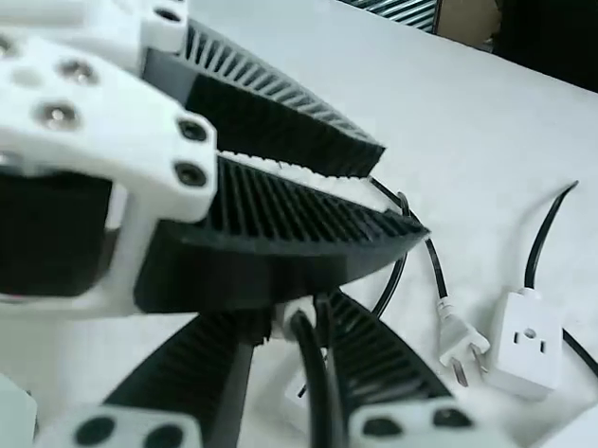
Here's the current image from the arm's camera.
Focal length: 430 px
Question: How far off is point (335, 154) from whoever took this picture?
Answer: Seen from the camera, point (335, 154) lies at a depth of 4.4 in.

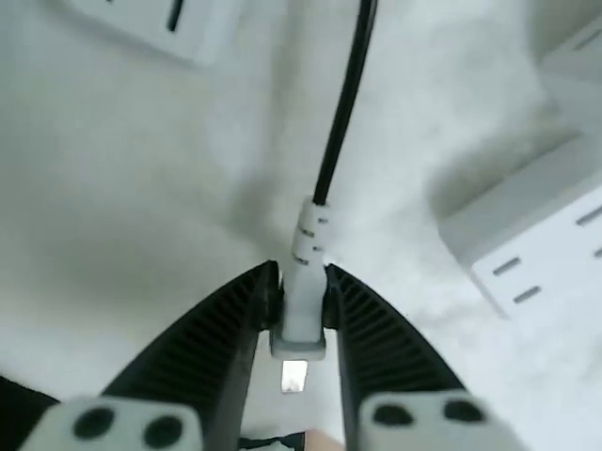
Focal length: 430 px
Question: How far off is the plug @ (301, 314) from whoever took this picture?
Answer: Seen from the camera, the plug @ (301, 314) lies at a depth of 4.6 in.

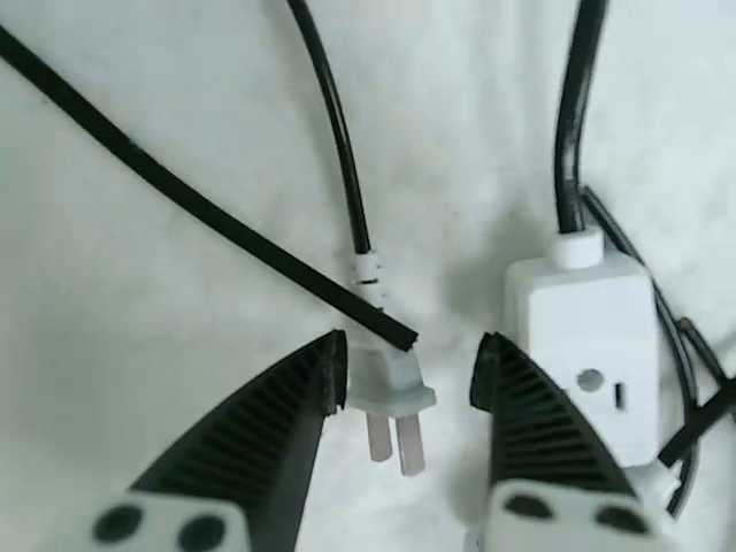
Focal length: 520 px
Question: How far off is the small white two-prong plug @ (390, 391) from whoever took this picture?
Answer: Seen from the camera, the small white two-prong plug @ (390, 391) lies at a depth of 4.9 in.

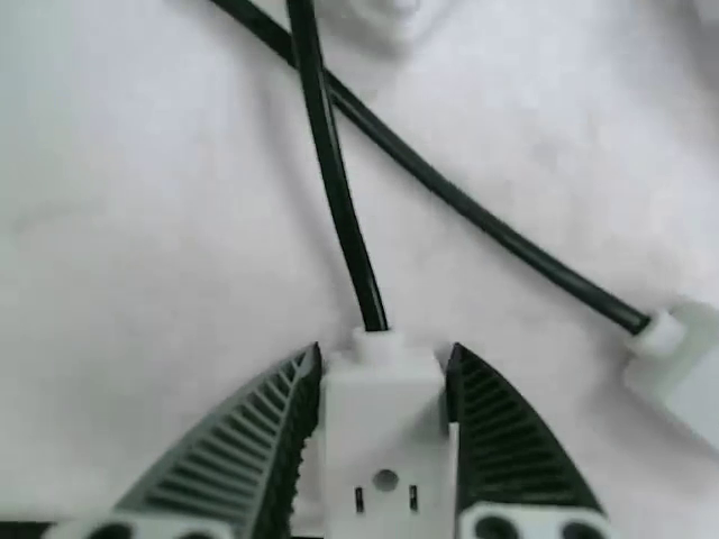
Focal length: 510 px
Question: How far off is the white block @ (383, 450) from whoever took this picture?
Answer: Seen from the camera, the white block @ (383, 450) lies at a depth of 4.5 in.

